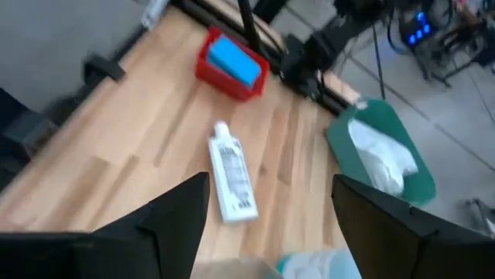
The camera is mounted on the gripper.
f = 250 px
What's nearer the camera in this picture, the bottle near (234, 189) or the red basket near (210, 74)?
The bottle is closer.
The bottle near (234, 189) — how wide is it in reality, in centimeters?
Roughly 5.9 centimeters.
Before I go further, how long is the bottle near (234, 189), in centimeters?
18.3 centimeters.
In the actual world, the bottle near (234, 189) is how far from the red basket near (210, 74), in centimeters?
approx 24.0 centimeters
